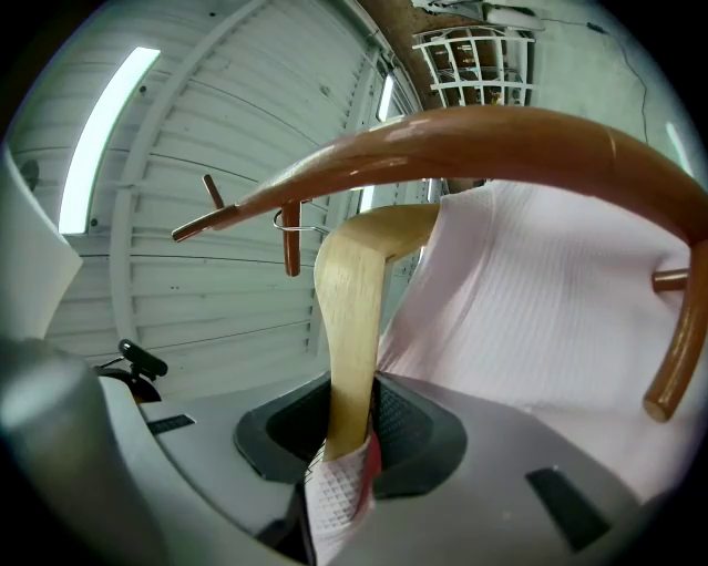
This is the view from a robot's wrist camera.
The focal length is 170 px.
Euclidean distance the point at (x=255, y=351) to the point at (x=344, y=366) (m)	1.98
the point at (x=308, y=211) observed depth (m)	1.81
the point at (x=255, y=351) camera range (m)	1.60
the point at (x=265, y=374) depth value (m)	1.73
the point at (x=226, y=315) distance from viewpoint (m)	1.32
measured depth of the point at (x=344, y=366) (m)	0.08
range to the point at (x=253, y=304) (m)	1.52
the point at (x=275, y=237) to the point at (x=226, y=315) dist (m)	0.88
